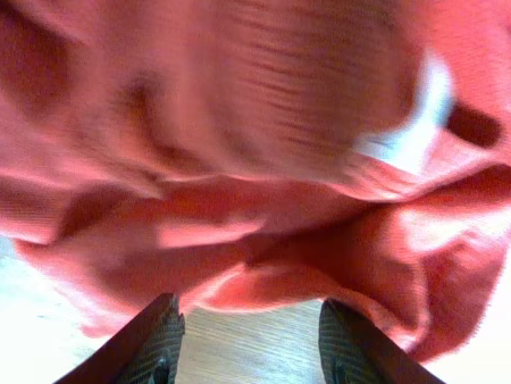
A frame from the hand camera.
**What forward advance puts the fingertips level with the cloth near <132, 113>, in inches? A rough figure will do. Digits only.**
2

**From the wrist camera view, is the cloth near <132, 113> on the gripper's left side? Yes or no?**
Yes

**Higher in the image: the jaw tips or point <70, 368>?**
The jaw tips

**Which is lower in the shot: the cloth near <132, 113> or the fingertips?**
The fingertips

